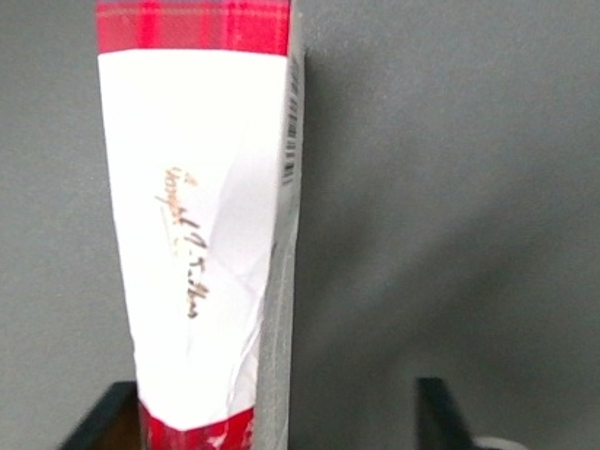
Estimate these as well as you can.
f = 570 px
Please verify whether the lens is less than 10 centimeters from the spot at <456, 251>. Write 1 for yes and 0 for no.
0
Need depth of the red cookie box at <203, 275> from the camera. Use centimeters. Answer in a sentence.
The red cookie box at <203, 275> has a depth from the camera of 11.1 centimeters.
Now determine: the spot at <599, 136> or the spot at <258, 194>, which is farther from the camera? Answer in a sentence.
Comparing how far the spot at <599, 136> and the spot at <258, 194> are from the camera, the farther is the spot at <599, 136>.
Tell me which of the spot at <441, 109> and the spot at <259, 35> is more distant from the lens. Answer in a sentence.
Looking at the spot at <441, 109> and the spot at <259, 35>, the one further back is the spot at <441, 109>.
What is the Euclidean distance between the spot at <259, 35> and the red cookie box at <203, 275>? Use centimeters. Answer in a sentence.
The red cookie box at <203, 275> lies at a distance from the spot at <259, 35> of about 4.8 centimeters.
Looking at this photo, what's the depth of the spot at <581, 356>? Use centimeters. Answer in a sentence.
The spot at <581, 356> has a depth from the camera of 22.1 centimeters.
